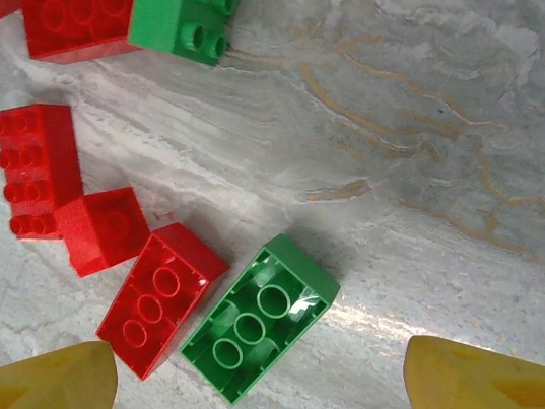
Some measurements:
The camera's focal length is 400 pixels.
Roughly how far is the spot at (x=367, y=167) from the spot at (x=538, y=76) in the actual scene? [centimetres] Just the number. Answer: 5.8
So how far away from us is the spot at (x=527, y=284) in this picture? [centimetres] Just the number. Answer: 13.6
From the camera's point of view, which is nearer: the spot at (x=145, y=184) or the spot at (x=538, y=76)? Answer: spot at (x=538, y=76)
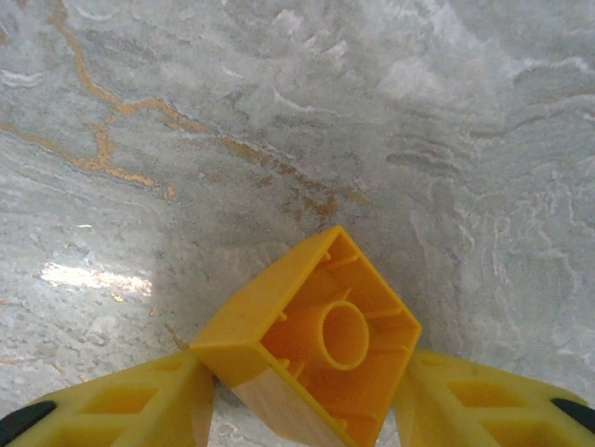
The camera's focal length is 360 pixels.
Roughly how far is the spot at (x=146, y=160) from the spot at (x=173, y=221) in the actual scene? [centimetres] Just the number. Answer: 1.5
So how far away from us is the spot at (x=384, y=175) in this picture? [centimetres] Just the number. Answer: 8.2
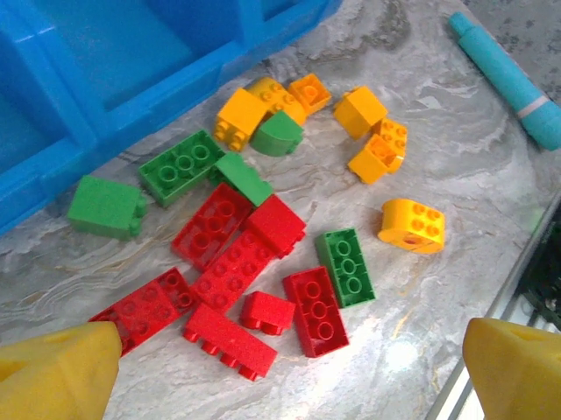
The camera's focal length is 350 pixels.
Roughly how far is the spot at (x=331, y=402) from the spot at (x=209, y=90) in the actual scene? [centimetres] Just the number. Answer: 27.4
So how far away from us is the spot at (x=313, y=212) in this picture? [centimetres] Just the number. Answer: 32.0
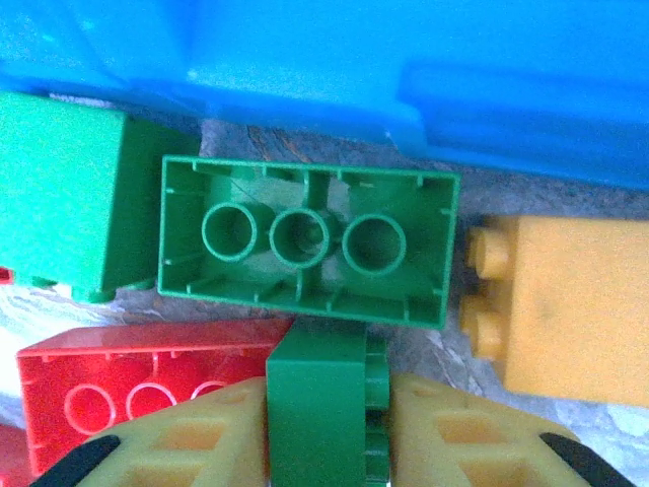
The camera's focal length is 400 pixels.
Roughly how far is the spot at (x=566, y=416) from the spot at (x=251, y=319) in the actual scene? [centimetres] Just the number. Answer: 8.5
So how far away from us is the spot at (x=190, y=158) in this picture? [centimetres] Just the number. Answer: 8.5
